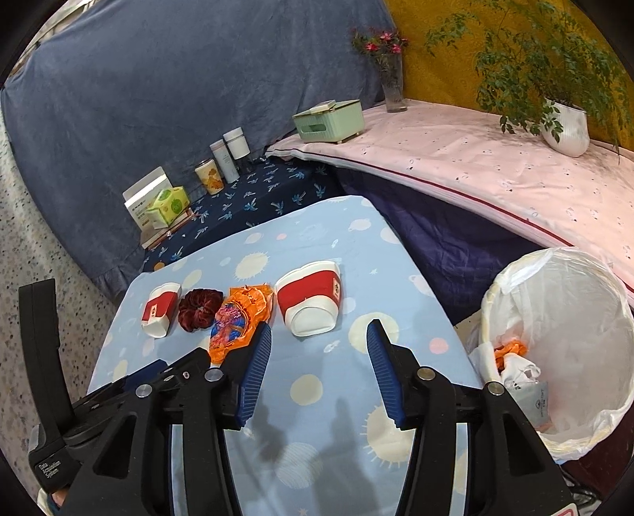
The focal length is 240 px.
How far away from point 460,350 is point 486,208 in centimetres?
23.2

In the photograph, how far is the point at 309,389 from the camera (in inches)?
8.80

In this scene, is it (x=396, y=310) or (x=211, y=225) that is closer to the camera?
(x=396, y=310)

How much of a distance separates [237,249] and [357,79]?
103.3cm

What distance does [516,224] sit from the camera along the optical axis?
10.45 inches

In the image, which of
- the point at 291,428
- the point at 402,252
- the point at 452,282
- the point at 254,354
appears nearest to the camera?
the point at 254,354

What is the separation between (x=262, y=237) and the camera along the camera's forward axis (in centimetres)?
46.1

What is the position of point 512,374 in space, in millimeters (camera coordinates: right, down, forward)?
(303, 167, 266)

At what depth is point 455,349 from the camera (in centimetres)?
20.3

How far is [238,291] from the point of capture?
348 mm

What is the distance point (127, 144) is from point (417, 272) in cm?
103.5

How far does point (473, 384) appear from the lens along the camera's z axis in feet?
0.56

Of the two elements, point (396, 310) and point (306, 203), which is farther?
point (306, 203)

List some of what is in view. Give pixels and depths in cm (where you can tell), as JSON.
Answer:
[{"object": "potted plant", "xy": [565, 125]}, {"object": "scrunchie", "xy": [198, 309]}, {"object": "pink-covered ledge", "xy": [476, 167], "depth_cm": 36.1}, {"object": "green box", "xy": [329, 119], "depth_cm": 59.0}, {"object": "flower vase", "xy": [392, 85], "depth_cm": 82.6}, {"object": "white-lined bin", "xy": [563, 349]}]

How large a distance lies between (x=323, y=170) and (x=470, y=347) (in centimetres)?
71.0

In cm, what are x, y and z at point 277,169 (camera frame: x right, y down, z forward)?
(-15.6, -37.0, 87.7)

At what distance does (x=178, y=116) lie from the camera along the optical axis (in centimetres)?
70.2

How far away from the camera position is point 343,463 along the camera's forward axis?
0.16 meters
